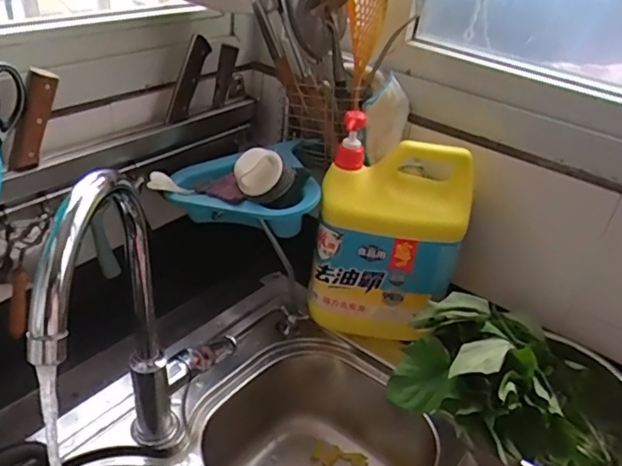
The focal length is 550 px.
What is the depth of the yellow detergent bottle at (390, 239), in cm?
77.7
